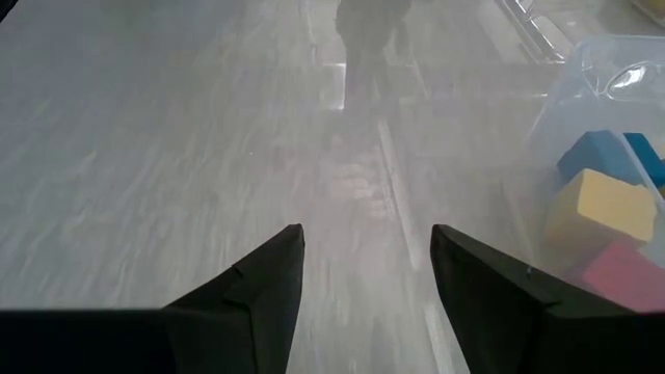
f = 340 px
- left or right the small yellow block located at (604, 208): right
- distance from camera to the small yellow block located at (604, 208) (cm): 15.0
